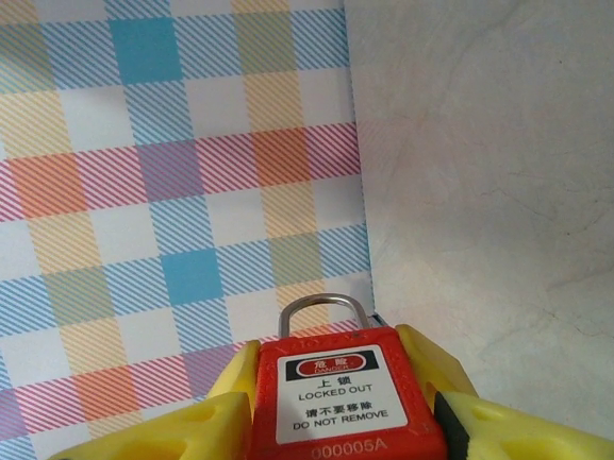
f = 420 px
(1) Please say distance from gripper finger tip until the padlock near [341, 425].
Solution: Looks like 0.4 in.
